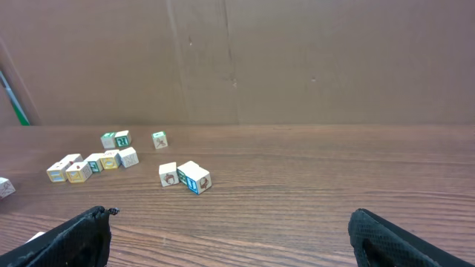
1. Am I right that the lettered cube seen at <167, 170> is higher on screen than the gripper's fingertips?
Yes.
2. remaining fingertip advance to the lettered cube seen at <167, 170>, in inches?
11.5 inches.
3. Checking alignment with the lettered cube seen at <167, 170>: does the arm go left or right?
For the lettered cube seen at <167, 170>, it's left.
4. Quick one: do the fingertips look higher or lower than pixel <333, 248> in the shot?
The fingertips are higher in the shot.
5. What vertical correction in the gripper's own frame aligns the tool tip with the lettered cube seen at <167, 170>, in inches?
It's 6.7 inches down.
